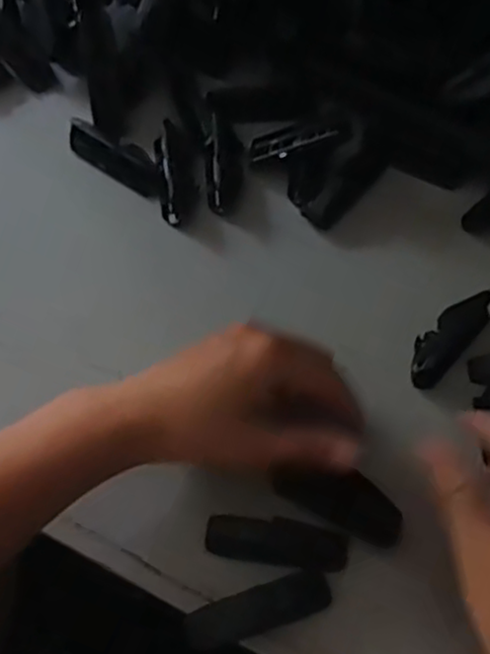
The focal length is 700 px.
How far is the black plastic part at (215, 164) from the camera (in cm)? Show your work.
Endpoints: (213, 113), (213, 213)
Real size: about 6.5 cm
Size in the image = 213 - 113 = 100 px
Distance from the camera = focal length * real size / size in the image = 700 * 6.5 / 100 = 45.5 cm
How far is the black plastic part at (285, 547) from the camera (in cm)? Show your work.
Endpoints: (205, 531), (348, 552)
Real size: about 7.6 cm
Size in the image = sqrt((348 - 205)^2 + (552 - 531)^2) = 145 px
Distance from the camera = focal length * real size / size in the image = 700 * 7.6 / 145 = 36.7 cm
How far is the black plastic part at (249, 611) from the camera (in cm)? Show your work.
Endpoints: (187, 638), (330, 584)
Real size: about 7.8 cm
Size in the image = sqrt((330 - 187)^2 + (638 - 584)^2) = 153 px
Distance from the camera = focal length * real size / size in the image = 700 * 7.8 / 153 = 35.7 cm
